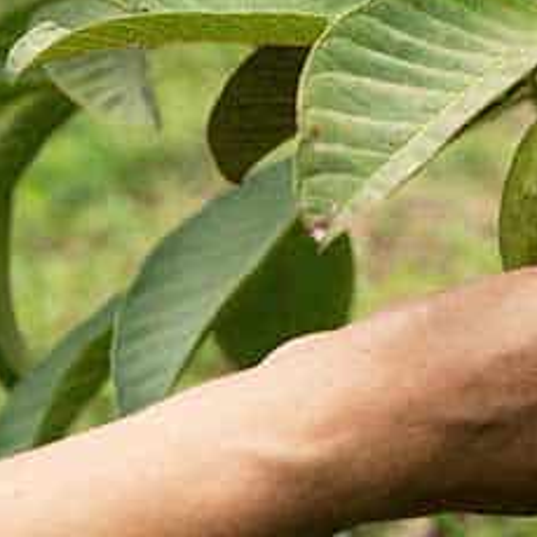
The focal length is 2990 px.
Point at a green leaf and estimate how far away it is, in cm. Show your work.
Pixel: (177, 17)
Edge pixels: (12, 48), (329, 12)
Size in pixels = sqrt((329 - 12)^2 + (48 - 12)^2) = 319 px
True size ≈ 7.2 cm
Distance = focal length * true size / size in pixels = 2990 * 7.2 / 319 = 67.5 cm
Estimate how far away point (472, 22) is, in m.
0.666
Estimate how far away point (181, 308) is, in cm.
84.4
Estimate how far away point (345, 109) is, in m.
0.637
